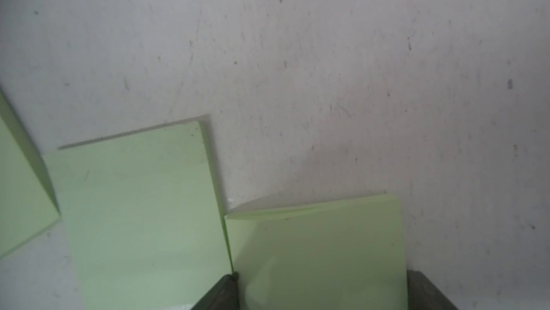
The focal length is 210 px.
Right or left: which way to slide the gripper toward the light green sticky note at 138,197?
The light green sticky note at 138,197 is positioned to the gripper's left.

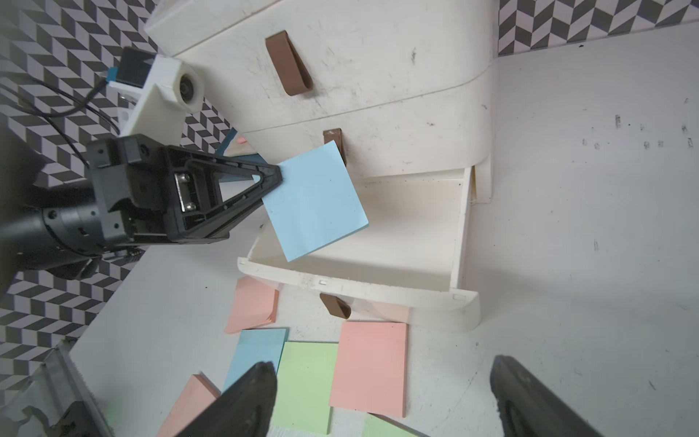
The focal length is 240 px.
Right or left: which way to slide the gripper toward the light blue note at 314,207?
The light blue note at 314,207 is positioned to the gripper's left.

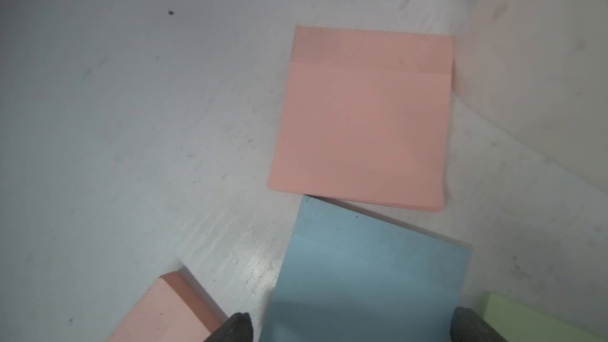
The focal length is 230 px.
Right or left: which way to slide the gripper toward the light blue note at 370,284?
The light blue note at 370,284 is positioned to the gripper's right.

